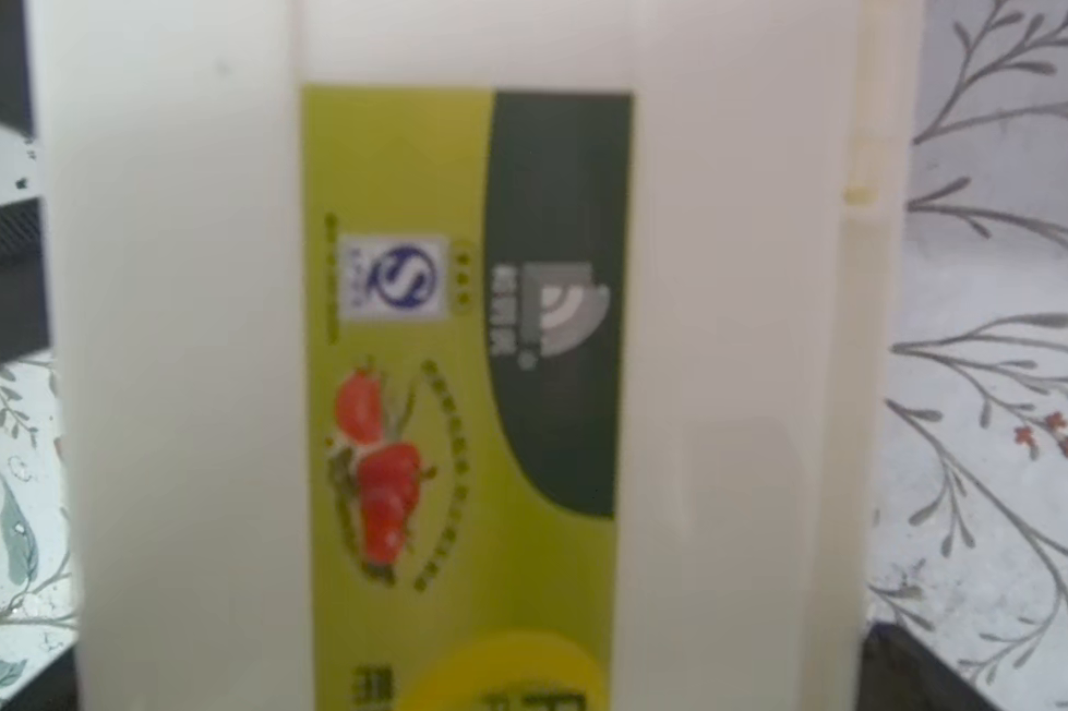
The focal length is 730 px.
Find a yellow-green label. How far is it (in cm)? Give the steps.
Pixel: (467, 192)
Edge pixels: (310, 504), (614, 504)
Size in pixels = 614 - 310 = 304 px
Real size: about 3.0 cm
Distance from the camera = focal length * real size / size in pixels = 730 * 3.0 / 304 = 7.2 cm
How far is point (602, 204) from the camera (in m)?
0.07
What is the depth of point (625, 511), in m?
0.07
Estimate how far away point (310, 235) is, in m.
0.07
